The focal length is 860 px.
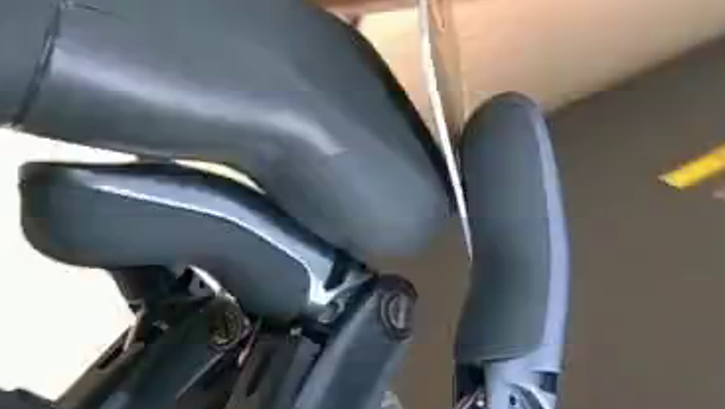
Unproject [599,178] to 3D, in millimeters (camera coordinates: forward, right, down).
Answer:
(371, 105, -11)

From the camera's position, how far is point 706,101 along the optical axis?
0.40 meters

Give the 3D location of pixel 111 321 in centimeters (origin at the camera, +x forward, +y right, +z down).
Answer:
(41.9, -11.7, 5.6)

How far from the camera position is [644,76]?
0.45m

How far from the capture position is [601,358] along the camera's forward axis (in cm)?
26.9

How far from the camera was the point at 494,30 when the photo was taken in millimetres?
404

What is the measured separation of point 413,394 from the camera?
0.947 ft

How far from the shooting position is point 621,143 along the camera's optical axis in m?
0.39

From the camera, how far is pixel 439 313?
0.32 meters

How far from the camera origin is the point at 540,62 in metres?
0.43

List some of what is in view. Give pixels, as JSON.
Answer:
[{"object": "card", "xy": [441, 44]}]

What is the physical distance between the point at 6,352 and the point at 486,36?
0.26 meters

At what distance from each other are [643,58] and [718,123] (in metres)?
0.08
